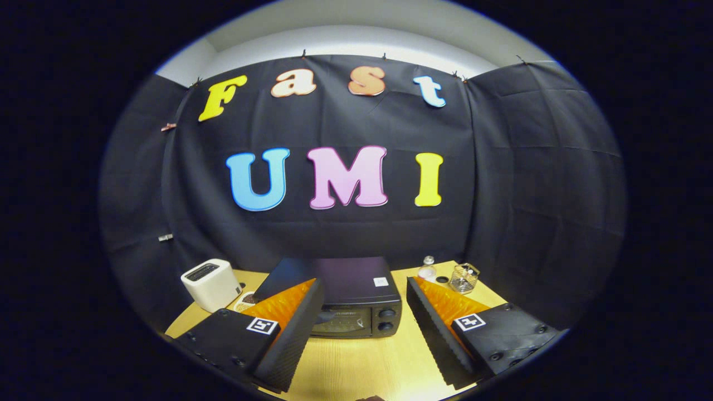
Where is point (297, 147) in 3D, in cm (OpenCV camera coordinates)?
(-28.4, -30.5, 73.3)

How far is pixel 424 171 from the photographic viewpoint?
0.868 meters

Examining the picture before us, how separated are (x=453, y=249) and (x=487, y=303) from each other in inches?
23.09

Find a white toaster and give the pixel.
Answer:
(211, 284)

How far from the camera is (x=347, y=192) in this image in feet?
2.654

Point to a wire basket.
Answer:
(464,277)

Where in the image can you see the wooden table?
[356, 362]

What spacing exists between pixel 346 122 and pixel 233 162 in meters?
0.575

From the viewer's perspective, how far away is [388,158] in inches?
32.38

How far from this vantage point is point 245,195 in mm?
709

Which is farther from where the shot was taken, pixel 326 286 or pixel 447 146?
pixel 447 146

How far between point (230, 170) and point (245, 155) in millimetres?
108

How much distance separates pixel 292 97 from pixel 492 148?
113.9cm

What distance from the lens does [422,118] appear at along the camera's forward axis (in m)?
0.830

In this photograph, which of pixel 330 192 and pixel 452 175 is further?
pixel 452 175

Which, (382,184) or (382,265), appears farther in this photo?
(382,184)

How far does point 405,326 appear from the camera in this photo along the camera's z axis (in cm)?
40.5

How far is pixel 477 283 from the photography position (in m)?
0.547

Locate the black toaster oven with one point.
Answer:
(348, 301)

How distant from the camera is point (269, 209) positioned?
2.443ft

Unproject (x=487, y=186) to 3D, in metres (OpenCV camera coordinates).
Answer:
(0.728, -0.145, 0.877)
